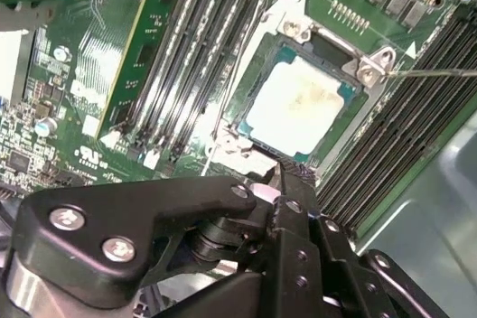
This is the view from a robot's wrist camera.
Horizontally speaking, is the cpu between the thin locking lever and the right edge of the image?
no

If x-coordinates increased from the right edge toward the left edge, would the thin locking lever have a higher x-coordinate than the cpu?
no

